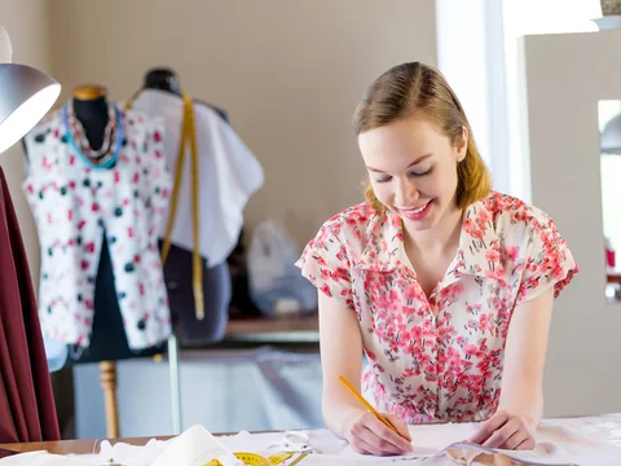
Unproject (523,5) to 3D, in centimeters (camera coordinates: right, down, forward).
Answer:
(72, -77, 342)

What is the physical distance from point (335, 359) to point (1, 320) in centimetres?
59

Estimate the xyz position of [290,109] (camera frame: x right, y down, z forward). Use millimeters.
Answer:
(-99, -607, 4956)

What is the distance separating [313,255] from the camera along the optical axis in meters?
1.78

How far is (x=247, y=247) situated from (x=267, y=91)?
788 millimetres

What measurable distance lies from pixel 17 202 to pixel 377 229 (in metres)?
2.58

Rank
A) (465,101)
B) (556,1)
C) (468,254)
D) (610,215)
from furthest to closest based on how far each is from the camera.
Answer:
1. (465,101)
2. (556,1)
3. (610,215)
4. (468,254)

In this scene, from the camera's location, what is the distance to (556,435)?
5.02 ft

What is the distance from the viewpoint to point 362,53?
4.92 m

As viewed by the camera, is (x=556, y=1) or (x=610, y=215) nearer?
(x=610, y=215)

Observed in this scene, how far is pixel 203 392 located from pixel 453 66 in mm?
1747

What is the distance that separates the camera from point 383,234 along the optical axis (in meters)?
1.79

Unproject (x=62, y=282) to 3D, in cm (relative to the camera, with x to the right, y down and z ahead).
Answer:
(-82, 17, 335)

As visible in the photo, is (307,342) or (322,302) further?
(307,342)

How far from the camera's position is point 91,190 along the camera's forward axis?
11.1ft

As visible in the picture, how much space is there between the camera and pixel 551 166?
257 centimetres

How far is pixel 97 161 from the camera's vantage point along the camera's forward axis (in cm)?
337

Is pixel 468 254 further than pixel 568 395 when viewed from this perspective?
No

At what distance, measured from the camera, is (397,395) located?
1.86 meters

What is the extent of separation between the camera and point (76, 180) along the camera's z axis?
3378 millimetres

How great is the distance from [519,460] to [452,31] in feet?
10.5

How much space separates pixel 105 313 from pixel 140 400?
0.95m

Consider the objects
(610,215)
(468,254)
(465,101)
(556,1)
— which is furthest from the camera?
(465,101)
